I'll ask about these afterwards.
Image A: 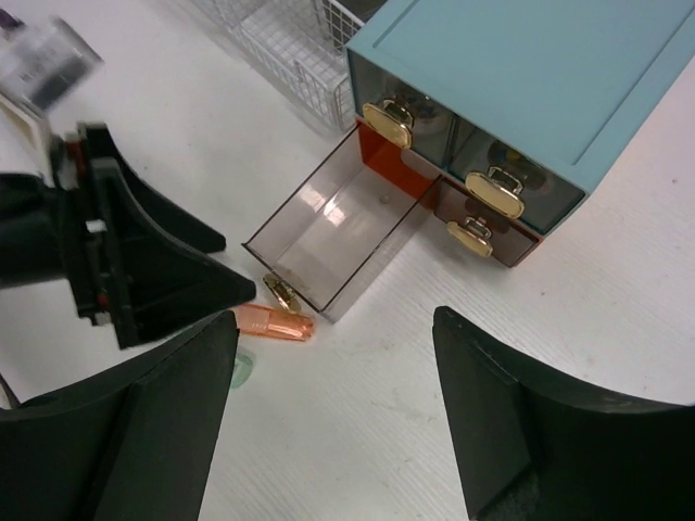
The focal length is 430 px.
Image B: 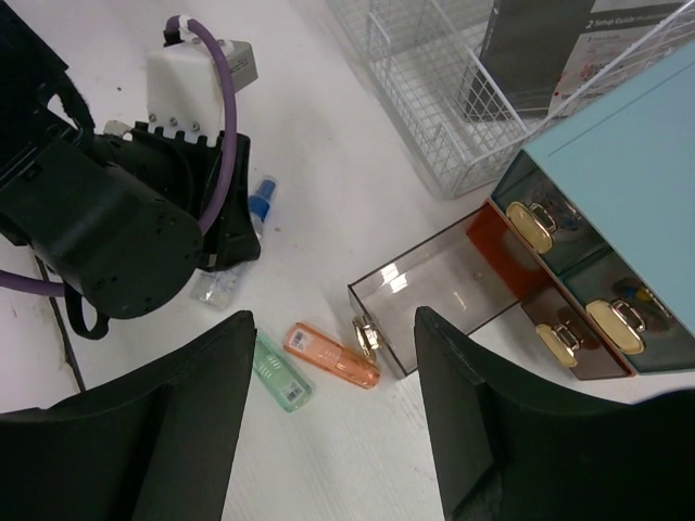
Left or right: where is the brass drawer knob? right
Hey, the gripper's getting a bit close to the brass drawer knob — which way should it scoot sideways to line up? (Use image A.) right
